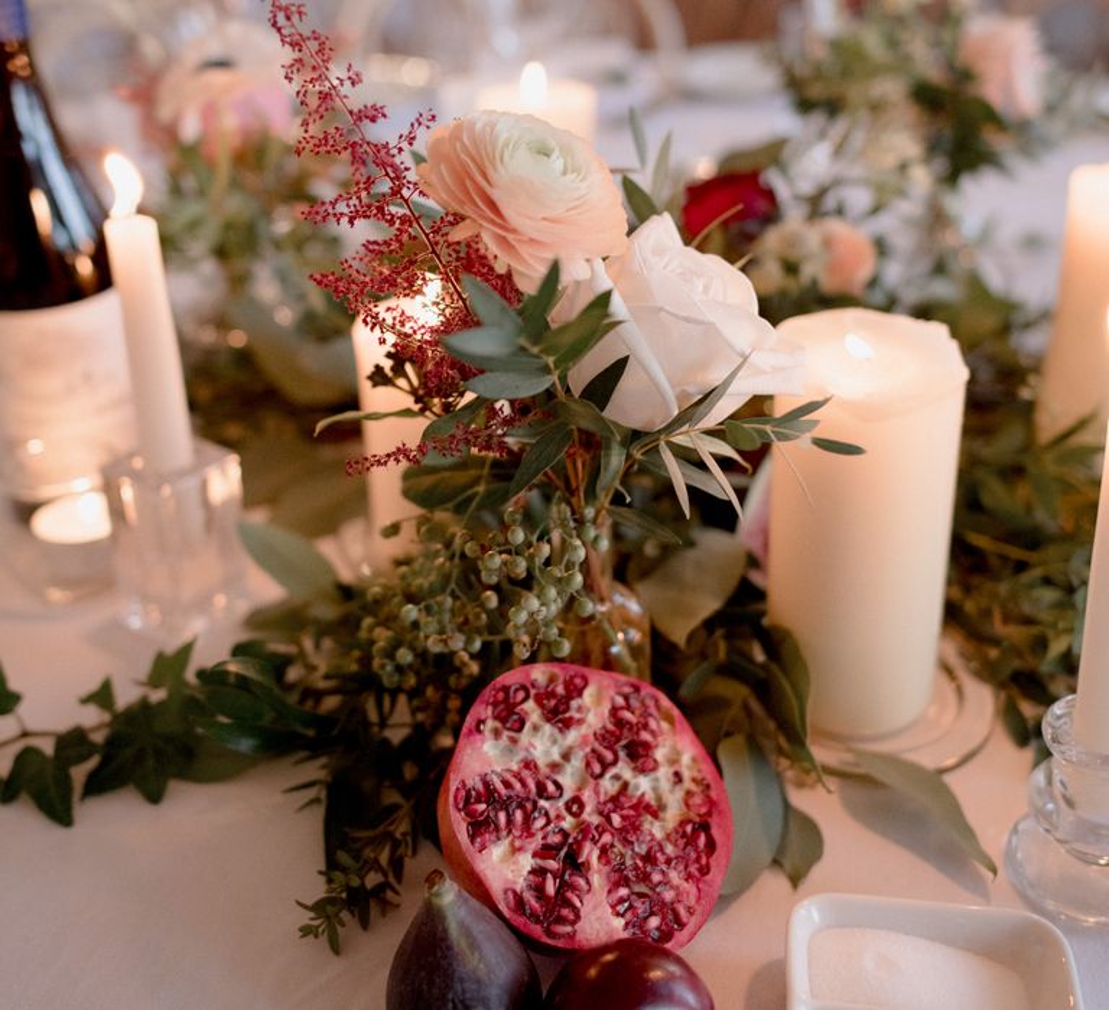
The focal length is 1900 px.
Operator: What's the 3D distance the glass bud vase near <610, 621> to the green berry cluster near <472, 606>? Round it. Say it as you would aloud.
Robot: five centimetres
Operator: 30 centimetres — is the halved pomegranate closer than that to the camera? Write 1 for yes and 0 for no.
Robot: 0
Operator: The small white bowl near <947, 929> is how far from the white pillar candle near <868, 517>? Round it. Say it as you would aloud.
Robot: fourteen centimetres
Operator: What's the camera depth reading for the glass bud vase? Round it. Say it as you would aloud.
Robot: sixty centimetres
